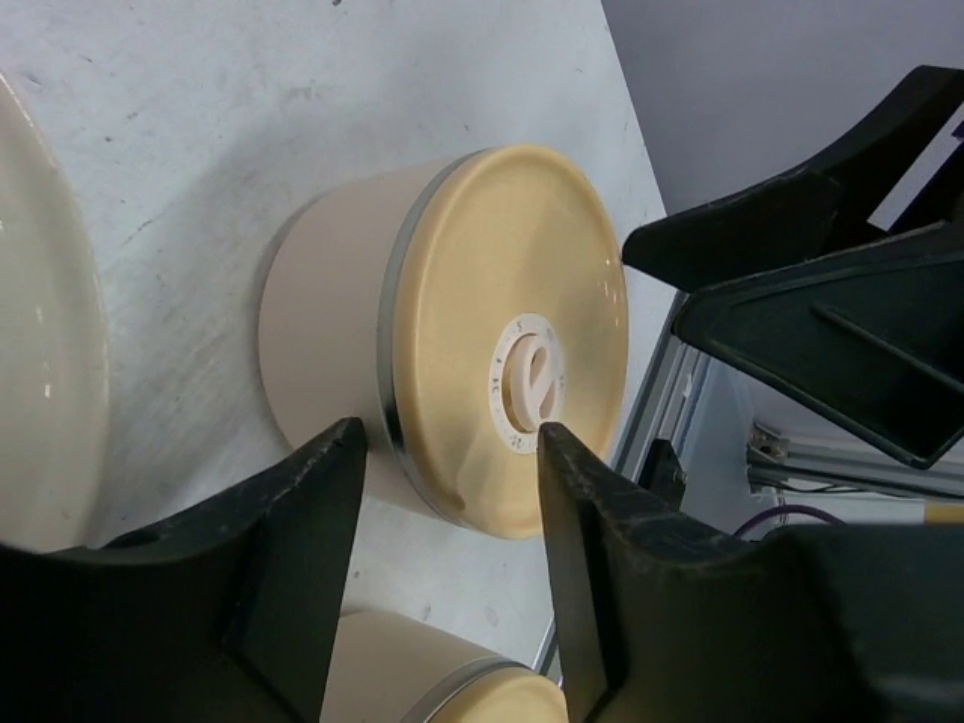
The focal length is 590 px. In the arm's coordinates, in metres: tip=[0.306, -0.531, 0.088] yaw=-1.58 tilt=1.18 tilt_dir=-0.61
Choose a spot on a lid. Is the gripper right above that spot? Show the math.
Lid: at (509, 342)
Going straight down, the gripper lands at: (449, 433)
Gap right in the image ~ 0.021 m
Gap up in the image ~ 0.023 m
Image right, in the arm's axes = (cos(yaw), sin(yaw)) = (cos(-1.58), sin(-1.58)) = (-0.009, -1.000)
Image up, in the arm's axes = (-sin(yaw), cos(yaw)) = (1.000, -0.009)
Move = gap right * image right + gap up * image up = 0.021 * (-0.009, -1.000) + 0.023 * (1.000, -0.009) = (0.023, -0.021) m
Target = tip + move = (0.306, -0.531) + (0.023, -0.021) = (0.329, -0.552) m
Distance to move = sqrt(0.023**2 + (-0.021)**2) = 0.031 m
Lined up (within 0.02 m)? 0.031 >= 0.02, so no
